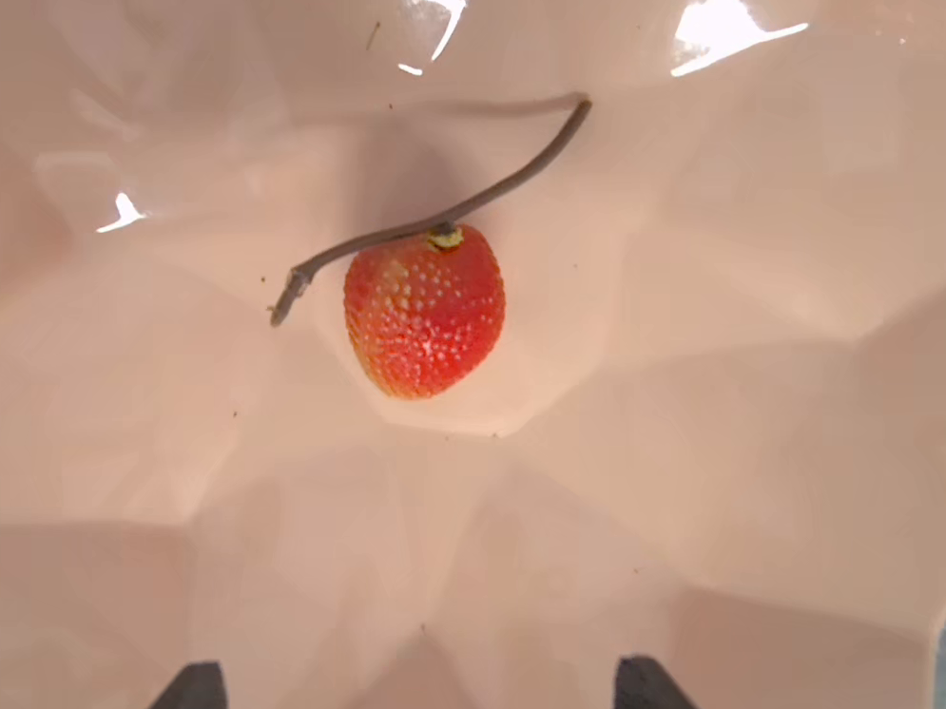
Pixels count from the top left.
1. What is the depth value of the small strawberry located at [425, 285]?
a: 21.0cm b: 13.7cm c: 32.1cm
b
2. Looking at the small strawberry located at [425, 285], how wide is it?
a: 6.2cm b: 1.1cm c: 2.0cm d: 3.5cm
d
